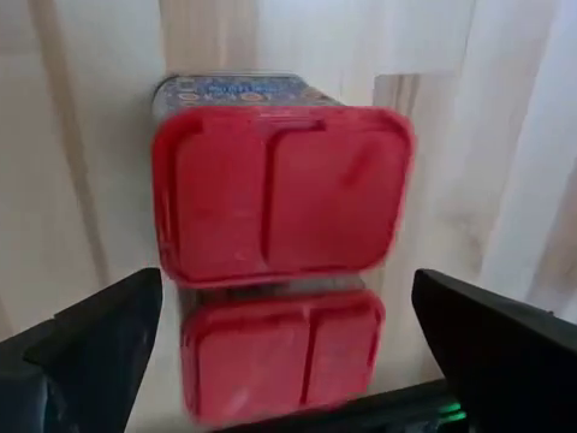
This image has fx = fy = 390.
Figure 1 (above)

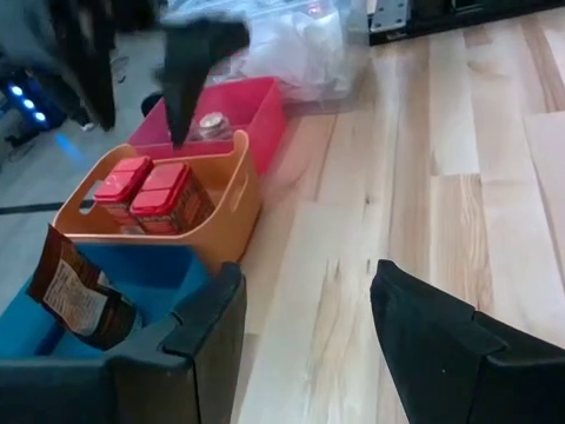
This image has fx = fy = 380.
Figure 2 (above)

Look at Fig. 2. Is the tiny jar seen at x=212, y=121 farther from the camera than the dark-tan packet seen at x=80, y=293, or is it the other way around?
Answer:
tiny jar
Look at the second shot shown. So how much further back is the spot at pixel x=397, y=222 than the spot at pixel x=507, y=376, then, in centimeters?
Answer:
30.5
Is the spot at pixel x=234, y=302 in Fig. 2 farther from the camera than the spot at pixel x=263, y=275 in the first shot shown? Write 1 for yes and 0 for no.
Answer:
0
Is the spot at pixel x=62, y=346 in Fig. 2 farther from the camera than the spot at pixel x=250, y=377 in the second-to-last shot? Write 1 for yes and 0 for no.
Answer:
1
